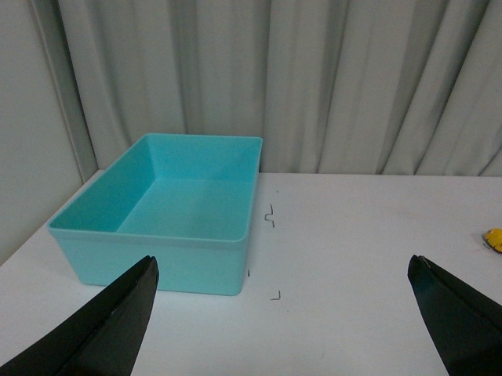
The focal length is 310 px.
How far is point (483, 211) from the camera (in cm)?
59.6
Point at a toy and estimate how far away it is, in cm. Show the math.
Location: (494, 240)
Edges: (492, 229), (492, 249)
Span in the image = 249 − 229 = 20 px
Physical span ≈ 3.3 cm
Depth = focal length × physical span / span in the image = 310 × 3.3 / 20 = 51.1 cm
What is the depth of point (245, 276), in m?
0.438
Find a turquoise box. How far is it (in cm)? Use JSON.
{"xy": [169, 211], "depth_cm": 56.9}
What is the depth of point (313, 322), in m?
0.377
